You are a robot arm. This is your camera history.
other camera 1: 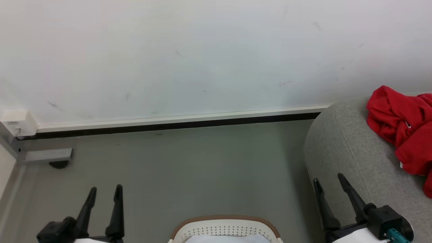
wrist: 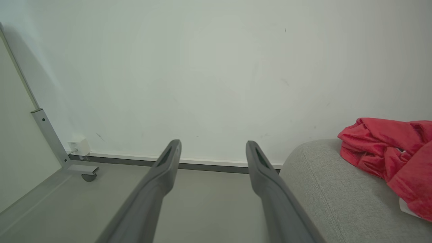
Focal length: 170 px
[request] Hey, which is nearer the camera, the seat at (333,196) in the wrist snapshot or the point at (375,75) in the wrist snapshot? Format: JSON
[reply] {"estimate": "seat at (333,196) in the wrist snapshot"}
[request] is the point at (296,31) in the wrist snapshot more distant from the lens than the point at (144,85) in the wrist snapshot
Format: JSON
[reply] {"estimate": false}
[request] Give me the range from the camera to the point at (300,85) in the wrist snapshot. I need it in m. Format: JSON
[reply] {"estimate_m": 0.572}
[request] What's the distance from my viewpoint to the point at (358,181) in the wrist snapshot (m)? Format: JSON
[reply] {"estimate_m": 0.274}
